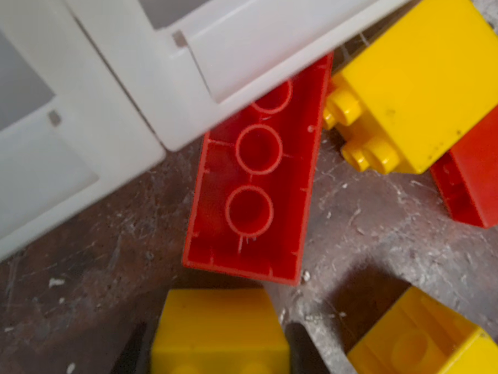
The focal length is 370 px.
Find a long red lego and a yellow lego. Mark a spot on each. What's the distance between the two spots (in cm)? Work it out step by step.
Long red lego: pixel (259, 151), depth ≈ 10.6 cm
Yellow lego: pixel (436, 73), depth ≈ 9.6 cm
Gap in the image plane ≈ 4.9 cm
Depth gap = 10.6 - 9.6 = 1.0 cm
Distance = √(gap in the image plane² + depth gap²) = √(4.9² + 1.0²) = 5.0 cm
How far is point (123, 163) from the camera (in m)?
0.087
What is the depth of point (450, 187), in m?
0.120
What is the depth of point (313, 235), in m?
0.123
